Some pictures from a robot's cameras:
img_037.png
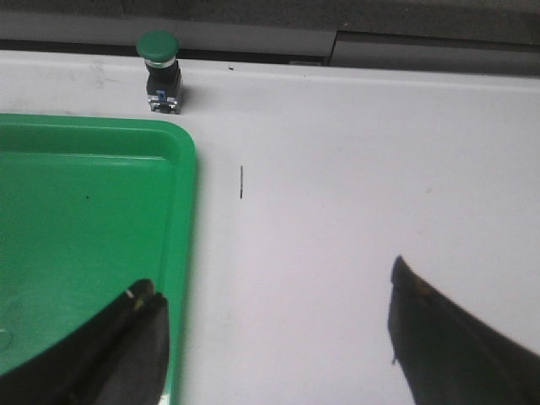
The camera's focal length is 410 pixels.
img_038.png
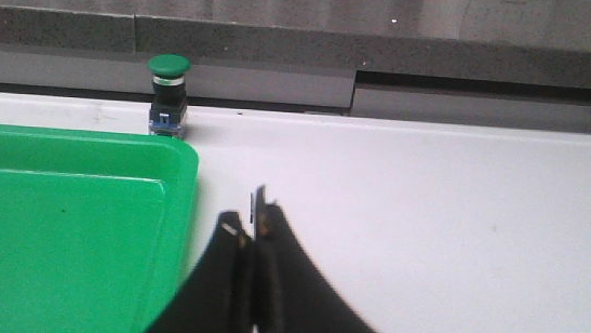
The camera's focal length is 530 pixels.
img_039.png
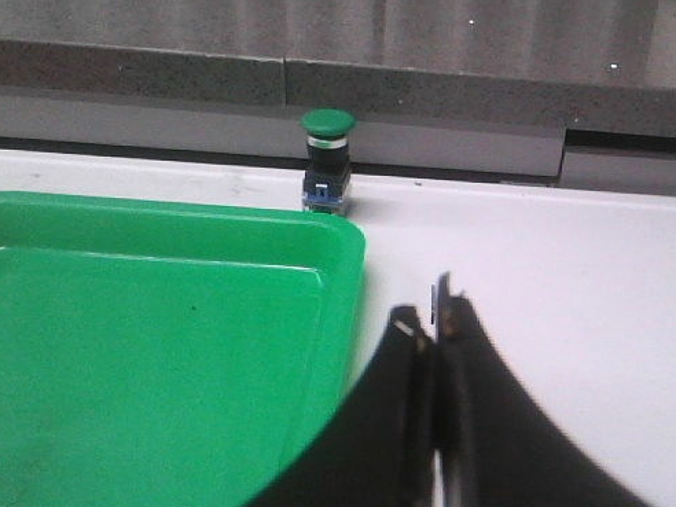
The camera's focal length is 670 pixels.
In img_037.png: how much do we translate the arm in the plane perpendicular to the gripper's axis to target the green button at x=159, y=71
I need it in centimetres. left 10.7 / up 4.0
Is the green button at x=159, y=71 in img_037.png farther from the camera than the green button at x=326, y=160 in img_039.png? No.
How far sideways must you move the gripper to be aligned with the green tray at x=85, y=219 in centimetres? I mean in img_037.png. left 16.1
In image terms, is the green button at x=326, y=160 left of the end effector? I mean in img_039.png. Yes.
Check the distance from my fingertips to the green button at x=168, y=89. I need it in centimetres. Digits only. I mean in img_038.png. 35.6
